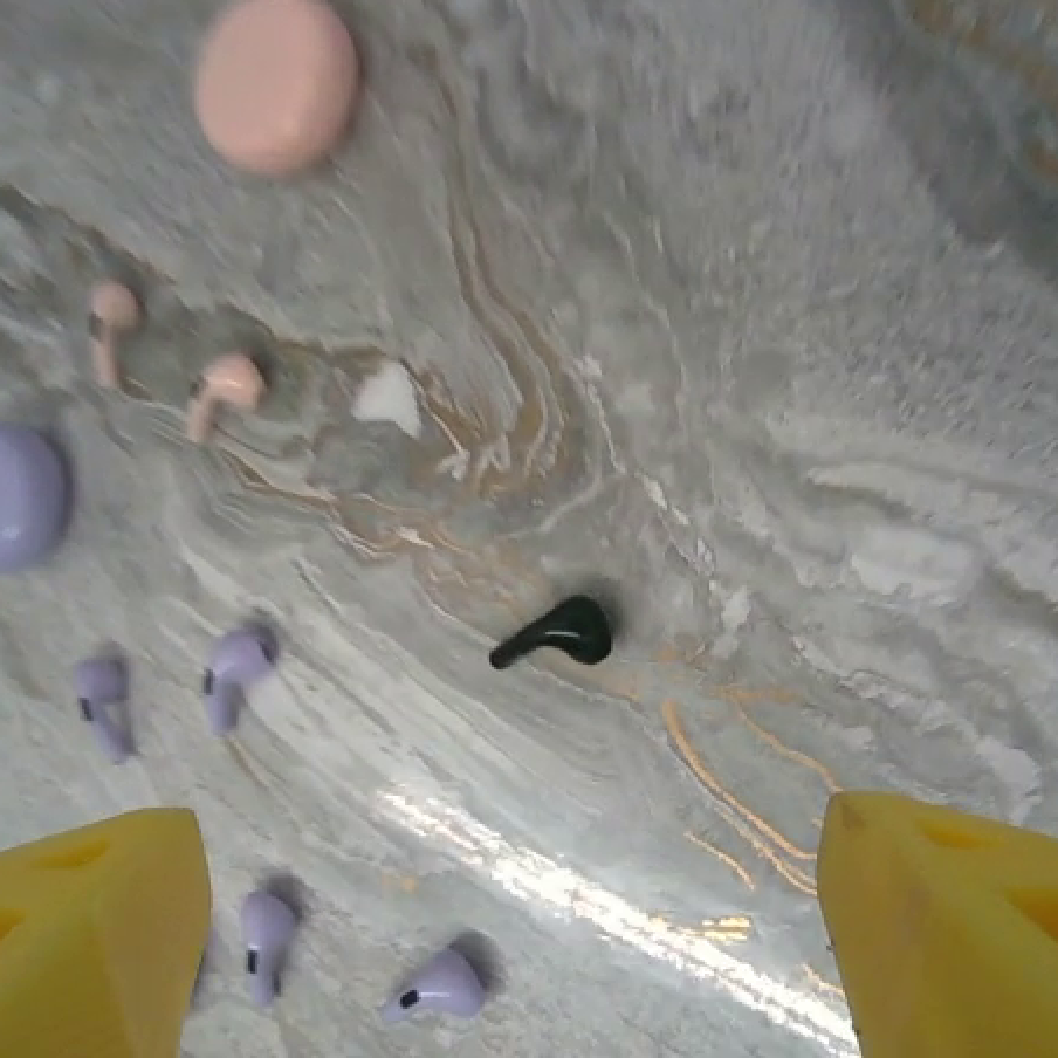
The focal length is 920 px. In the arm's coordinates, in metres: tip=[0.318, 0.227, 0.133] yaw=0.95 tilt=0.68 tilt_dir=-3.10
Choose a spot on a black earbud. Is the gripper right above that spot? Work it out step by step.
Black earbud: pixel (558, 630)
Where the gripper would land: (753, 693)
Error right in the image ≈ -0.042 m
Error up in the image ≈ 0.013 m
Image right, in the arm's axes = (cos(yaw), sin(yaw)) = (cos(0.95), sin(0.95)) = (0.582, 0.813)
Image up, in the arm's axes = (-sin(yaw), cos(yaw)) = (-0.813, 0.582)
Move = error right × image right + error up × image up = -0.042 × (0.582, 0.813) + 0.013 × (-0.813, 0.582) = (-0.035, -0.027) m
New position = tip + move = (0.318, 0.227) + (-0.035, -0.027) = (0.283, 0.200) m
Distance to move = √((-0.035)² + (-0.027)²) = 0.044 m
Lined up (within 0.02 m)? 0.044 ≥ 0.02, so no
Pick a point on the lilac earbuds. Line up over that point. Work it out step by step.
Lilac earbuds: pixel (237, 665)
Where the gripper would land: (753, 693)
Error right in the image ≈ -0.139 m
Error up in the image ≈ 0.003 m
Image right, in the arm's axes = (cos(yaw), sin(yaw)) = (cos(0.95), sin(0.95)) = (0.582, 0.813)
Image up, in the arm's axes = (-sin(yaw), cos(yaw)) = (-0.813, 0.582)
Move = error right × image right + error up × image up = -0.139 × (0.582, 0.813) + 0.003 × (-0.813, 0.582) = (-0.083, -0.111) m
New position = tip + move = (0.318, 0.227) + (-0.083, -0.111) = (0.235, 0.116) m
Distance to move = √((-0.083)² + (-0.111)²) = 0.139 m
Lined up before the move (within 0.02 m)? 0.139 ≥ 0.02, so no
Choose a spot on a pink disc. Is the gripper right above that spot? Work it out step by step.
Pink disc: pixel (277, 80)
Where the gripper would land: (753, 693)
Error right in the image ≈ -0.112 m
Error up in the image ≈ 0.157 m
Image right, in the arm's axes = (cos(yaw), sin(yaw)) = (cos(0.95), sin(0.95)) = (0.582, 0.813)
Image up, in the arm's axes = (-sin(yaw), cos(yaw)) = (-0.813, 0.582)
Move = error right × image right + error up × image up = -0.112 × (0.582, 0.813) + 0.157 × (-0.813, 0.582) = (-0.193, 0.000) m
New position = tip + move = (0.318, 0.227) + (-0.193, 0.000) = (0.125, 0.227) m
Distance to move = √((-0.193)² + 0.000²) = 0.193 m
Lined up (within 0.02 m)? 0.193 ≥ 0.02, so no
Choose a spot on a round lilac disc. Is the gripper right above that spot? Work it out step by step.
Round lilac disc: pixel (3, 497)
Where the gripper would land: (753, 693)
Error right in the image ≈ -0.228 m
Error up in the image ≈ 0.054 m
Image right, in the arm's axes = (cos(yaw), sin(yaw)) = (cos(0.95), sin(0.95)) = (0.582, 0.813)
Image up, in the arm's axes = (-sin(yaw), cos(yaw)) = (-0.813, 0.582)
Move = error right × image right + error up × image up = -0.228 × (0.582, 0.813) + 0.054 × (-0.813, 0.582) = (-0.177, -0.154) m
New position = tip + move = (0.318, 0.227) + (-0.177, -0.154) = (0.141, 0.073) m
Distance to move = √((-0.177)² + (-0.154)²) = 0.235 m
Lined up (within 0.02 m)? 0.235 ≥ 0.02, so no
